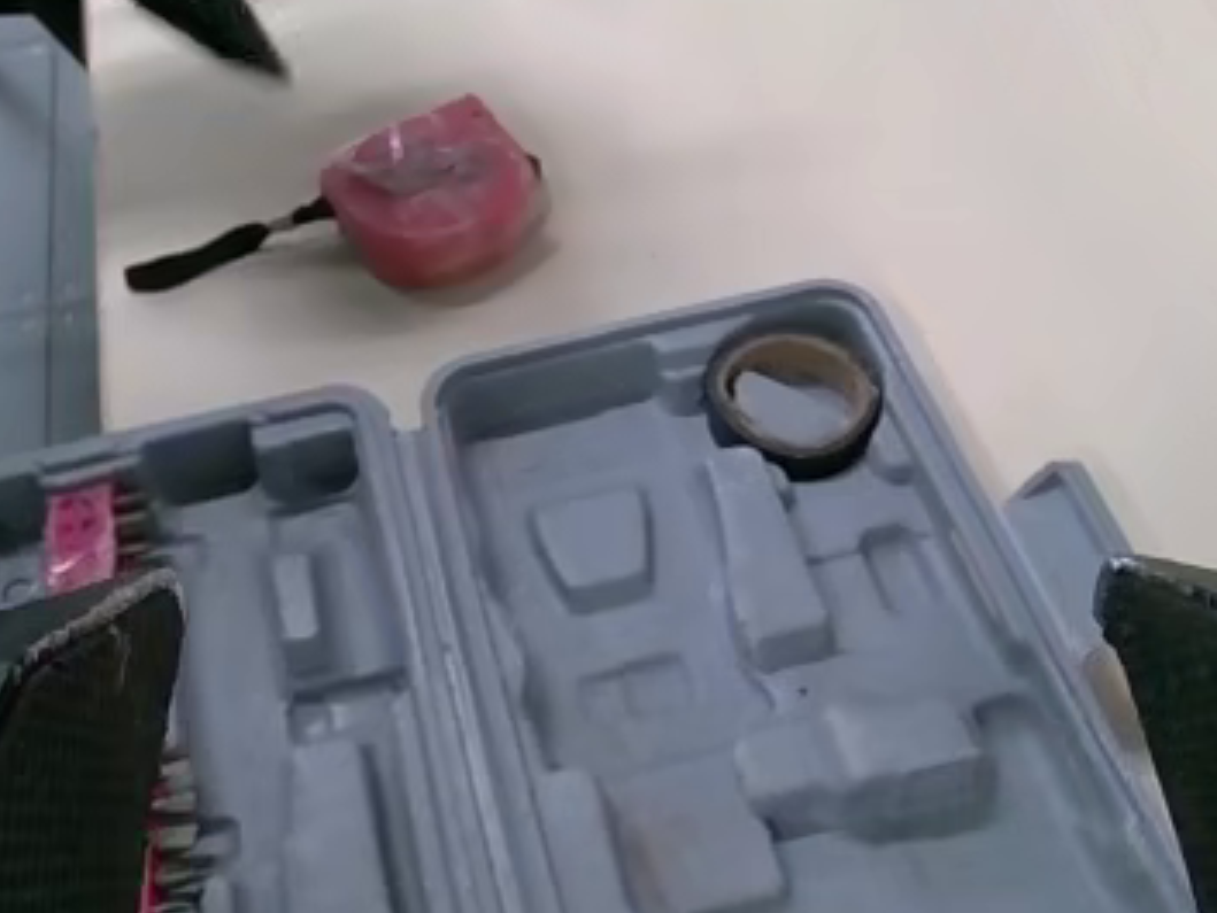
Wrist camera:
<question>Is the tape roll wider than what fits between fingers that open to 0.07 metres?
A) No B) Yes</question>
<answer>A) No</answer>
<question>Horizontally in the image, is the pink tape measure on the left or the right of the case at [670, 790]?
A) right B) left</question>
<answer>B) left</answer>
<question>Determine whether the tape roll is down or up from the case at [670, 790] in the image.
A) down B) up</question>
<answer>B) up</answer>
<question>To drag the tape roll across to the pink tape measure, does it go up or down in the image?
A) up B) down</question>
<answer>A) up</answer>
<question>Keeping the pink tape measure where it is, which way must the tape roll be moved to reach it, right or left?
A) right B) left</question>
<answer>B) left</answer>
